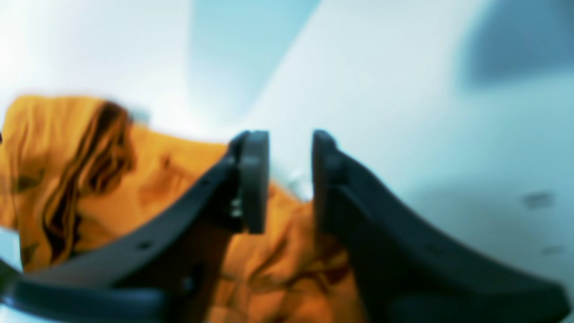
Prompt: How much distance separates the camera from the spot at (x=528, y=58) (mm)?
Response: 144

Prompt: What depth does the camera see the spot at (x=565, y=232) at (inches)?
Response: 6

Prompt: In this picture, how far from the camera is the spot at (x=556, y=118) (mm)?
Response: 143

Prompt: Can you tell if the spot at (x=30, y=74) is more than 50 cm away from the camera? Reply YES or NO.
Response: NO.

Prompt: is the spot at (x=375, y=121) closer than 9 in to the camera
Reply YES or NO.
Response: YES.

